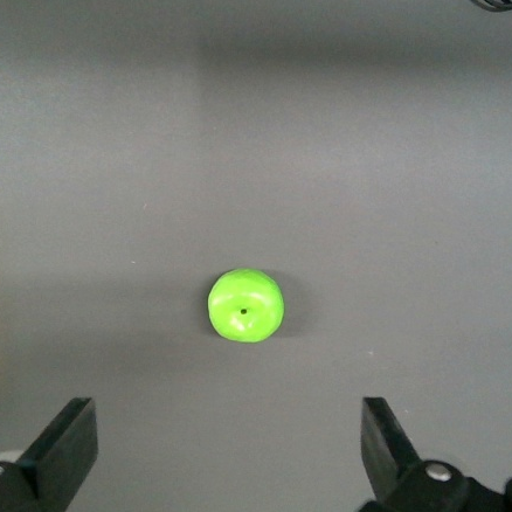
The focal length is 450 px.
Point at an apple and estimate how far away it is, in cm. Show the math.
Position in the image: (247, 305)
Endpoints: (207, 306), (284, 306)
Size in the image = 284 - 207 = 77 px
Physical size ≈ 7.9 cm
Depth = focal length × physical size / size in the image = 450 × 7.9 / 77 = 46.2 cm
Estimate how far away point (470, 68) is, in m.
0.474
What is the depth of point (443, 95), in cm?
47.9
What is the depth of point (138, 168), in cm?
49.4
